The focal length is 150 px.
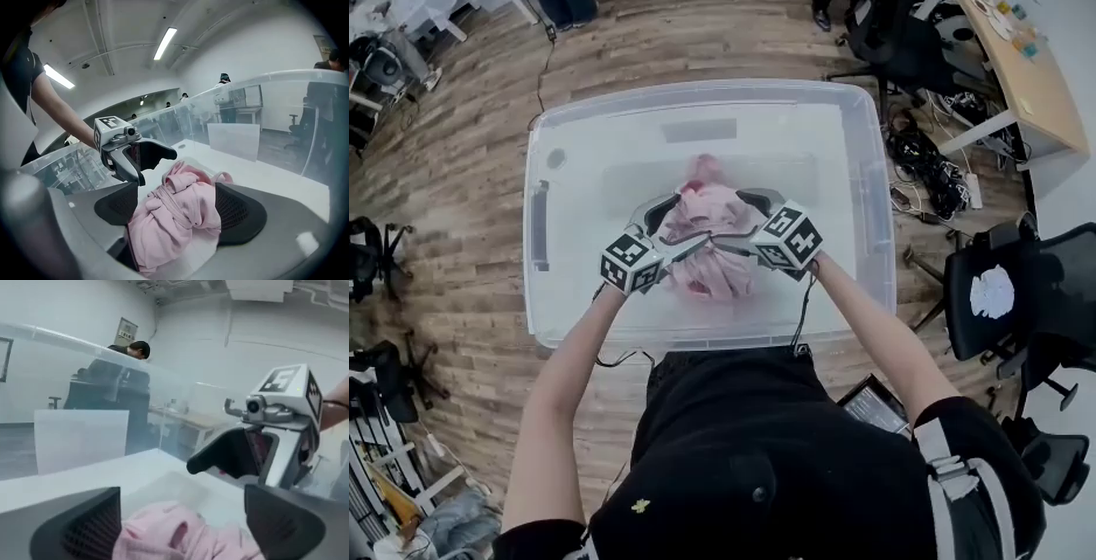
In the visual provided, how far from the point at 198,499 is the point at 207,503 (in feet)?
0.081

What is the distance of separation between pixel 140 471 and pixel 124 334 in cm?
293.7

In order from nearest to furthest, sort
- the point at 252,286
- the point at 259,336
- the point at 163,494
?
the point at 163,494
the point at 252,286
the point at 259,336

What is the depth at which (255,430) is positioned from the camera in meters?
0.182

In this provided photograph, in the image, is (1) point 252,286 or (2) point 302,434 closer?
(2) point 302,434

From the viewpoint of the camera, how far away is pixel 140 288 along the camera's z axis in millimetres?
2342

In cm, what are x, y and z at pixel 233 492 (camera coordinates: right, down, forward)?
(18.0, 22.5, 41.2)

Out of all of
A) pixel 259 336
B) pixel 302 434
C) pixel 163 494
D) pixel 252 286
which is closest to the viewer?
pixel 302 434

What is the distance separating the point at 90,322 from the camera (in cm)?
198.6

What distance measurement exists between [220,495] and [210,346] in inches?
99.30

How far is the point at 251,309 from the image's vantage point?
1940mm

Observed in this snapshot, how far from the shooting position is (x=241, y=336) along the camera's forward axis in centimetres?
207.7

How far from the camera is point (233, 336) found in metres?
2.142

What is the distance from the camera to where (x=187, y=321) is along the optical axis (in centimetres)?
255.1

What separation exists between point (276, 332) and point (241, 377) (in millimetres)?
937

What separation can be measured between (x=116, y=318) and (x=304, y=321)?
10.387 feet

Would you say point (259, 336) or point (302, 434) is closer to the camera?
point (302, 434)

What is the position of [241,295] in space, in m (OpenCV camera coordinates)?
(1.005, -1.906, 1.713)

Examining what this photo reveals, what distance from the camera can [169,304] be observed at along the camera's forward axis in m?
2.757

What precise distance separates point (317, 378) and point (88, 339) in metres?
3.591

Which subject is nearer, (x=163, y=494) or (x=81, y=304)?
(x=163, y=494)

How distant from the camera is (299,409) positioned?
0.449ft

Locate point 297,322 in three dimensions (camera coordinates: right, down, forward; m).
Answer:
(1.885, -1.499, 1.596)
